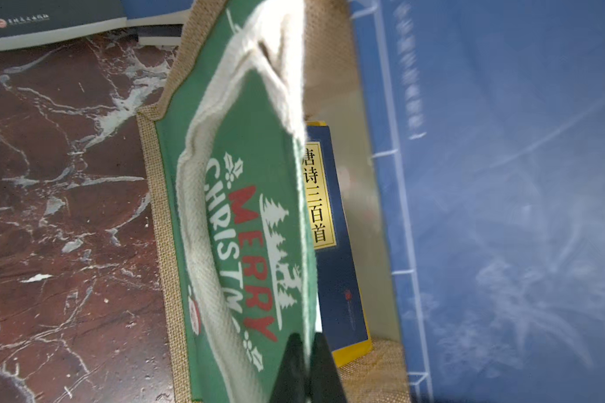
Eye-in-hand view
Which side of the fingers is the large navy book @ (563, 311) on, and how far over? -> In the left-right direction, the large navy book @ (563, 311) is displaced from the claw by 8.9cm right.
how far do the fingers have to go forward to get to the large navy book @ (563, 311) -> Ignoring sideways offset, the large navy book @ (563, 311) is ahead of the fingertips along the gripper's pointing direction by 0.9cm.
